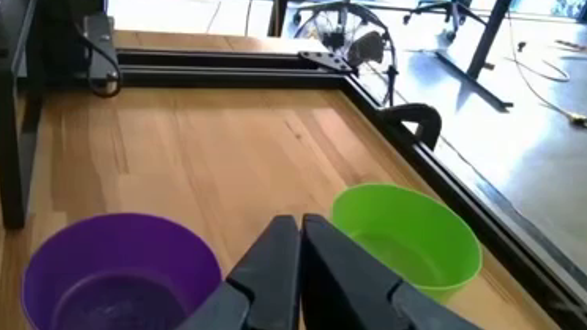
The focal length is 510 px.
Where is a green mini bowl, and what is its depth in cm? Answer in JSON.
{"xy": [411, 232], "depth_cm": 44.1}
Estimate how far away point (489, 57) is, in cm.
368.1
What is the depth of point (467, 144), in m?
2.548
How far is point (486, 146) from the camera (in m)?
2.579
